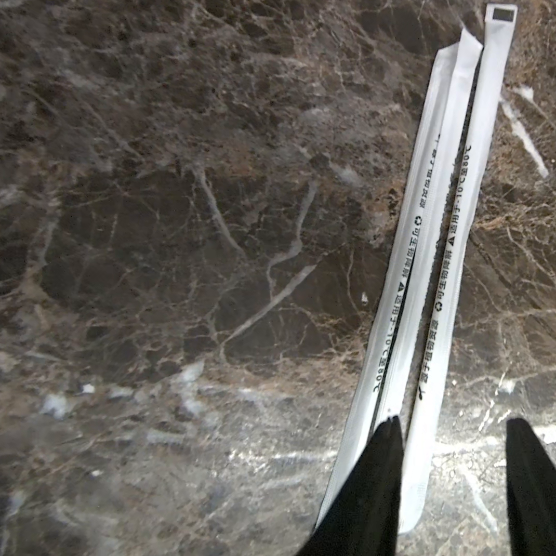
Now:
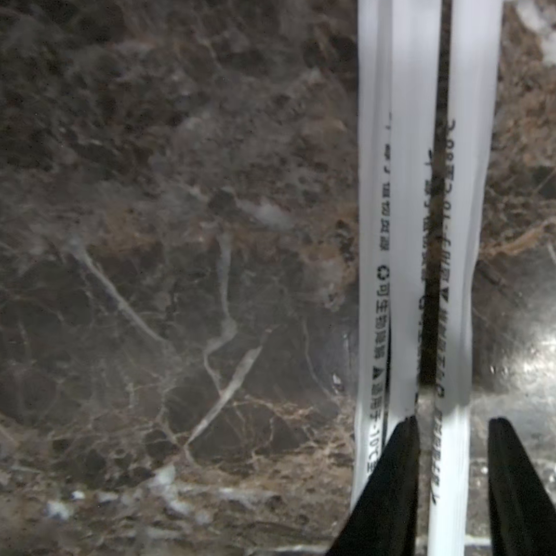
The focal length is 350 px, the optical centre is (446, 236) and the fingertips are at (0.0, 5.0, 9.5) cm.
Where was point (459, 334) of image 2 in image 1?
[455, 273]
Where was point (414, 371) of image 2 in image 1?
[422, 295]
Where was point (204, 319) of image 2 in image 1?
[279, 237]
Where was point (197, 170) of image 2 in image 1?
[309, 138]
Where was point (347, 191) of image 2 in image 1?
[401, 173]
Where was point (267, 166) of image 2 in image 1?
[355, 147]
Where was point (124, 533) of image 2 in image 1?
[120, 436]
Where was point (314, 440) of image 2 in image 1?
[335, 347]
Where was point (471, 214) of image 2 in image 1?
[472, 198]
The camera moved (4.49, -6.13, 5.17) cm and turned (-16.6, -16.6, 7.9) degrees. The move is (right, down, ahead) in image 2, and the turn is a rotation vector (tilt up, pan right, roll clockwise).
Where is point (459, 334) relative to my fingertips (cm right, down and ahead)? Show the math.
In image 1: (455, 273)
Lens distortion: small
Corrected for the turn = (455, 273) rotated by (16.6, 16.6, -7.9) degrees = (560, 160)
Parallax in y = 160 − 334 = -174 px
Pixels from centre = 160 − 236 = -76 px
Depth = (focal length × move down − pixels from centre × move ahead) / parallax = (350 × (-6.13) − (-76) × 5.17) / (-174) = (-2145.5 − (-392.92)) / (-174) = -1752.58 / (-174) = 10.1 cm
Right of the camera = (x − centre x) × depth / focal length = (459 − 446) × 10.1 / 350 = 0.4 cm
Down from the camera = (y − centre y) × depth / focal length = (334 − 236) × 10.1 / 350 = 2.8 cm
Offset = (right, down, depth) − fingertips = (0.4, 2.8, 10.1) − (0.0, 5.0, 9.5) = (0.4, -2.2, 0.6) cm
Is that point where the fingertips would close? no
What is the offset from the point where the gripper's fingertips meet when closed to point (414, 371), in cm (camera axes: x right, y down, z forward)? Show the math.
In image 1: (422, 295)
Lens distortion: small
Corrected for the turn = (422, 295) rotated by (16.6, 16.6, -7.9) degrees = (526, 188)
Parallax in y = 188 − 371 = -183 px
Pixels from centre = 188 − 236 = -48 px
Depth = (focal length × move down − pixels from centre × move ahead) / parallax = (350 × (-6.13) − (-48) × 5.17) / (-183) = (-2145.5 − (-248.16)) / (-183) = -1897.34 / (-183) = 10.4 cm
Right of the camera ≈ -1.0 cm
Down from the camera ≈ 3.8 cm
Offset = (right, down, depth) − fingertips = (-1.0, 3.8, 10.4) − (0.0, 5.0, 9.5) = (-1.0, -1.2, 0.9) cm
Is that point where the fingertips would close? maybe
